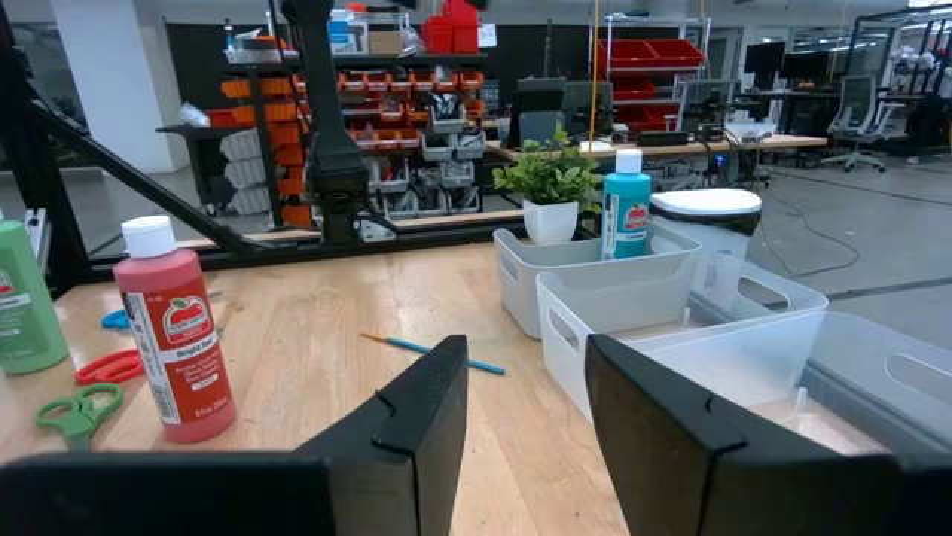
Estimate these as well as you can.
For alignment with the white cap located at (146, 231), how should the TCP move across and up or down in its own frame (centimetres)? In the end effector's frame, pointing the fingers straight at the white cap located at (146, 231) calls for a shift of 22.4 centimetres left and 2.6 centimetres down.
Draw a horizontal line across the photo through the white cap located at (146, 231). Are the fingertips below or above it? In the photo, the fingertips are below the white cap located at (146, 231).
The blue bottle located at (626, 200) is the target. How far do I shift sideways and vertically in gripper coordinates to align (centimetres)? It's 15.0 centimetres right and 5.2 centimetres down in the gripper's frame.
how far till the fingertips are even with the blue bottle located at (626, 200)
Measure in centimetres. 42.1 centimetres more.
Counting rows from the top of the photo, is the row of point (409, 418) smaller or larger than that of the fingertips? The row number is larger for point (409, 418).
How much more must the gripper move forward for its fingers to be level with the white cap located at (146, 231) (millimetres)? About 200 millimetres along the axis.
